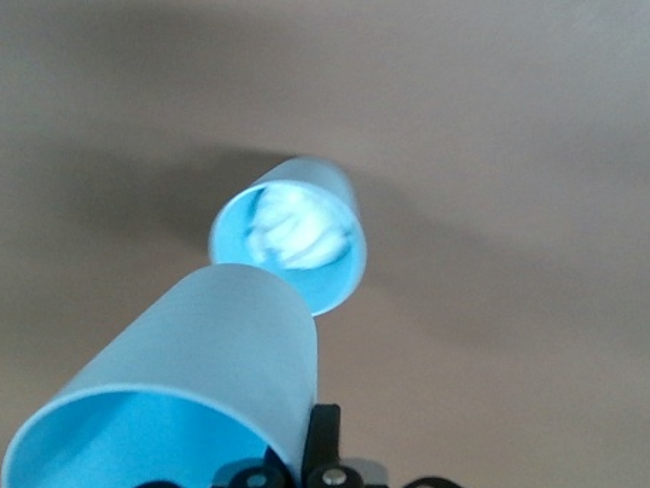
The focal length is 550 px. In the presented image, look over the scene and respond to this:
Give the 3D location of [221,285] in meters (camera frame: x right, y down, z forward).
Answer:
(-0.031, 0.012, 0.168)

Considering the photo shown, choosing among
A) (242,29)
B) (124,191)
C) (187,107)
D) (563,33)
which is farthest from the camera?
(124,191)

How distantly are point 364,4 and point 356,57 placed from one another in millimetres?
29

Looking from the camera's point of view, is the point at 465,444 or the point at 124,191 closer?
the point at 124,191

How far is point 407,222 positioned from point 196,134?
14.6cm

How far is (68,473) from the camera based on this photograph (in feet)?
0.506

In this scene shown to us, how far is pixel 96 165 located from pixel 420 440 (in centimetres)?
31.0

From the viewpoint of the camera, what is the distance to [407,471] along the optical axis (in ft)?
1.446

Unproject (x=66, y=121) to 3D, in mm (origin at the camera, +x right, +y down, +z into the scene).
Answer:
(-168, -80, 360)

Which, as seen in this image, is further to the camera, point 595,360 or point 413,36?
point 595,360

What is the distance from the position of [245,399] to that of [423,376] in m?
0.297

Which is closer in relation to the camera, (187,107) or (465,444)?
(187,107)

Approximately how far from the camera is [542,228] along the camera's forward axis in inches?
13.59

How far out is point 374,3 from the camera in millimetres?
304

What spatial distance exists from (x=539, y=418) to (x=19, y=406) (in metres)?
0.422

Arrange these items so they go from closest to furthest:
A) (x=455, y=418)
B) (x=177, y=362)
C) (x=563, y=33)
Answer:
(x=177, y=362)
(x=563, y=33)
(x=455, y=418)

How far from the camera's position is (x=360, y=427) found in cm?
42.9

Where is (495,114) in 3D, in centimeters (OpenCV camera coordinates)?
(10.1, -7.7, 32.0)

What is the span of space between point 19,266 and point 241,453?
304 mm

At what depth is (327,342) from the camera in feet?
1.312

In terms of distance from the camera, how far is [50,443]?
14.9 cm

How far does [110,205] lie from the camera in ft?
1.248

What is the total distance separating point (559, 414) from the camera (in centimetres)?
40.2
